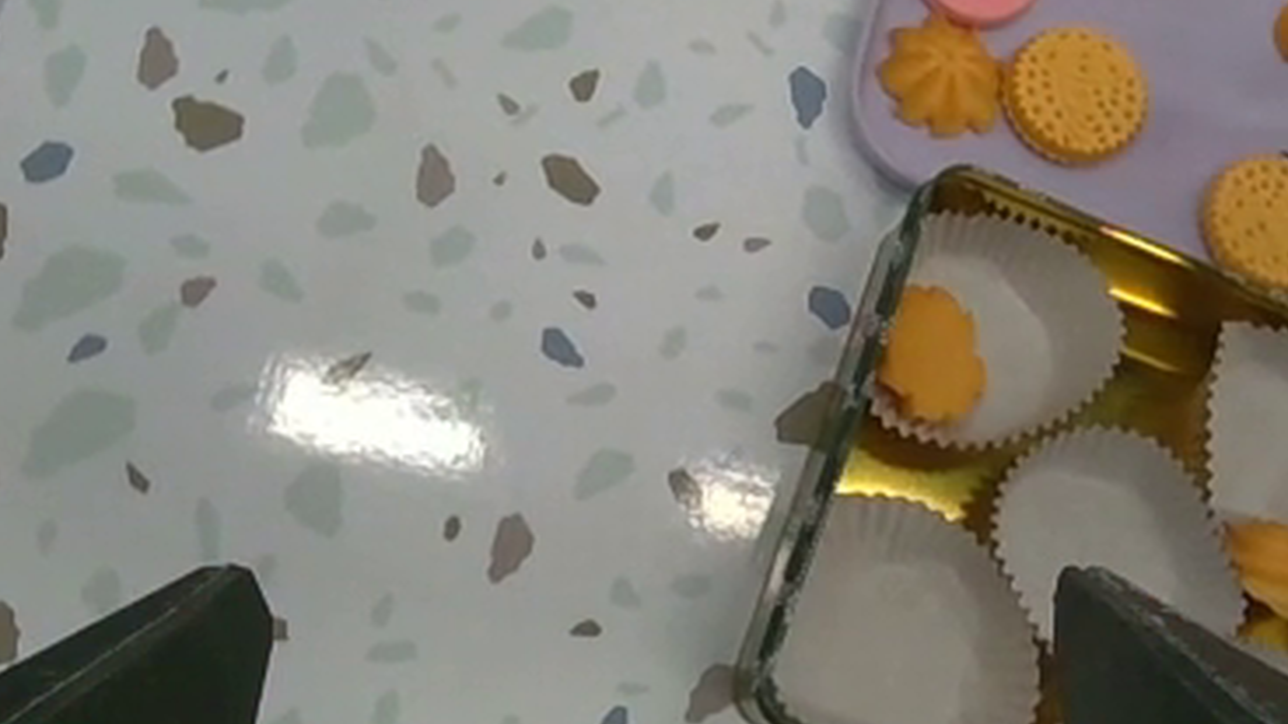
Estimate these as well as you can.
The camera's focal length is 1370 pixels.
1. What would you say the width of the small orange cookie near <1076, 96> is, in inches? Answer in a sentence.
I'd estimate 1.9 inches.
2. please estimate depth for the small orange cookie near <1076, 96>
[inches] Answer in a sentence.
That's 18.0 inches.
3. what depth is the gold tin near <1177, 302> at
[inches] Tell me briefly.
Roughly 16.6 inches from the viewpoint.
